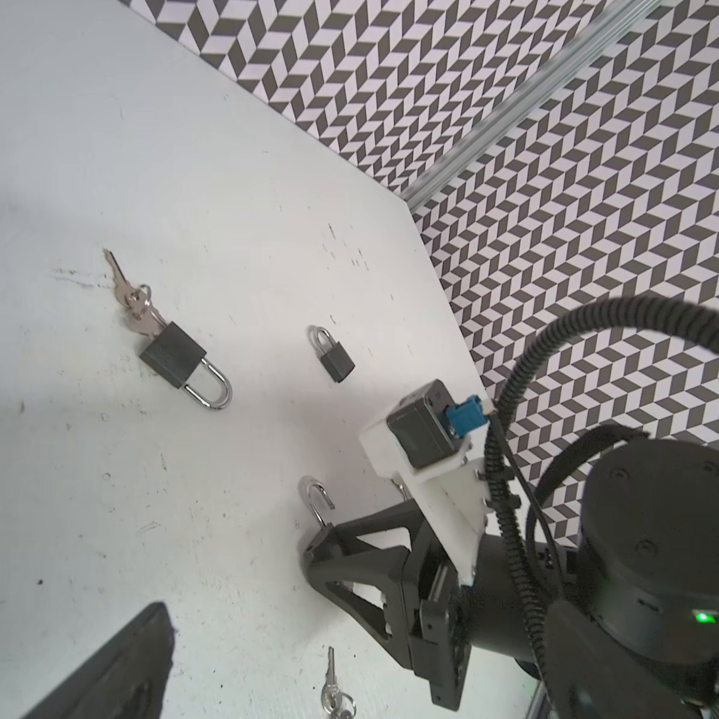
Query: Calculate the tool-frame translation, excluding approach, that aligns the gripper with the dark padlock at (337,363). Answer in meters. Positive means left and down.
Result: [0.010, 0.058]
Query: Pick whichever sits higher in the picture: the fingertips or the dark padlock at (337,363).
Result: the dark padlock at (337,363)
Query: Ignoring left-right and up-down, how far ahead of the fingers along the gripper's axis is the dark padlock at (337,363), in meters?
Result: 0.290
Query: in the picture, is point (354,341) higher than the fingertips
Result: yes
